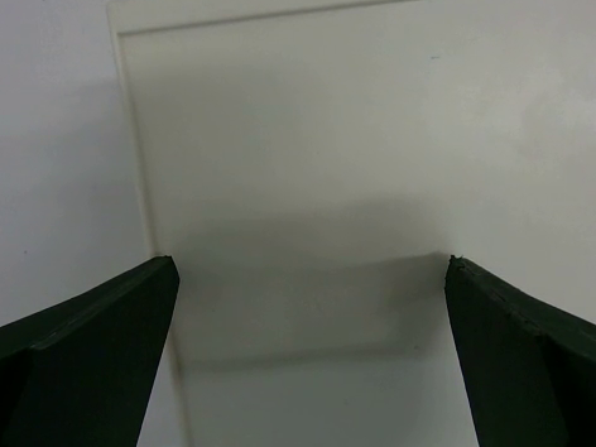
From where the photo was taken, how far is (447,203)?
5.61 inches

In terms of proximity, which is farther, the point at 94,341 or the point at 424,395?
the point at 424,395

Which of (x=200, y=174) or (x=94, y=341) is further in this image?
(x=200, y=174)

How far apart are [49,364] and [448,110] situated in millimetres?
114

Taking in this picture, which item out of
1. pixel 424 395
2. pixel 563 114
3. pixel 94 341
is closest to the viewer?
pixel 94 341

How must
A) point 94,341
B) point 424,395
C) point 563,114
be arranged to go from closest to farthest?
point 94,341, point 563,114, point 424,395

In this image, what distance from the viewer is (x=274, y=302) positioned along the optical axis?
15.4 centimetres

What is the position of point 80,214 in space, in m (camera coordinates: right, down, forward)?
(-0.138, -0.006, 0.323)

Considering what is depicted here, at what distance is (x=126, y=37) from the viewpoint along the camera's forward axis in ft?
0.468

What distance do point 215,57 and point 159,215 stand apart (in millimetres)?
50

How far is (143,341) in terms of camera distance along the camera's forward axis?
0.129m

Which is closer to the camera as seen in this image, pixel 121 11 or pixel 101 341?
pixel 101 341

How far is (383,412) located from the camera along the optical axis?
0.157 m

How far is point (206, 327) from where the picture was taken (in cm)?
15.9

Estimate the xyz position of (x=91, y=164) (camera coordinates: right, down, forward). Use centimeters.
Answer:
(-12.9, -3.7, 31.6)

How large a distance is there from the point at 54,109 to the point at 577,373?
1.056ft

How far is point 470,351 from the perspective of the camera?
0.403ft

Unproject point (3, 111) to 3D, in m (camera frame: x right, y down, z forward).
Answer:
(-0.183, -0.070, 0.315)

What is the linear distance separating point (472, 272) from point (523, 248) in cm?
2.9

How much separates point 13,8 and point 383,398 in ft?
1.012

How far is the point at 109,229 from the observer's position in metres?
0.322

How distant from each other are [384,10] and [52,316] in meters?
0.111

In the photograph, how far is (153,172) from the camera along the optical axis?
150 mm
